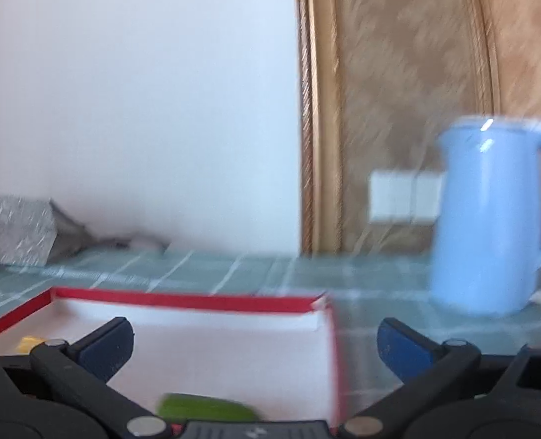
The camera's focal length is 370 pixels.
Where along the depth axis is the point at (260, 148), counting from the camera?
In camera coordinates, the point at (260, 148) has a depth of 79.7 cm.
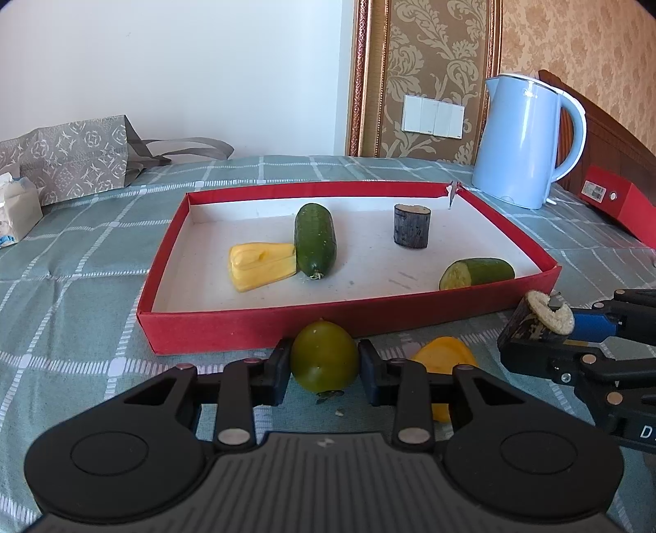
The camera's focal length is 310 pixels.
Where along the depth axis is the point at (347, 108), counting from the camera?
In camera coordinates, the point at (347, 108) has a depth of 61.4 cm.
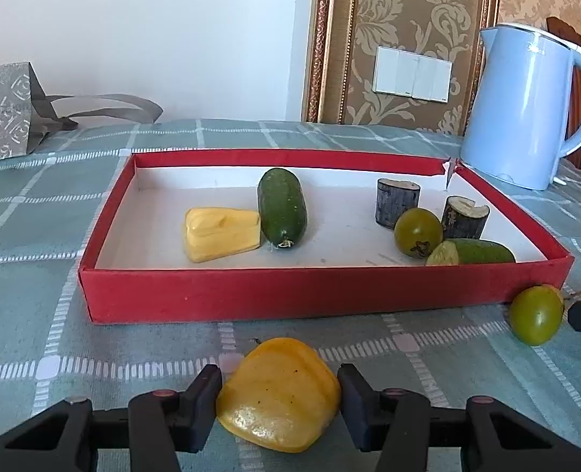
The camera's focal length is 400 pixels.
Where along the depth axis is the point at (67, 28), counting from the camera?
In camera coordinates, the point at (67, 28) has a depth of 59.2 cm.
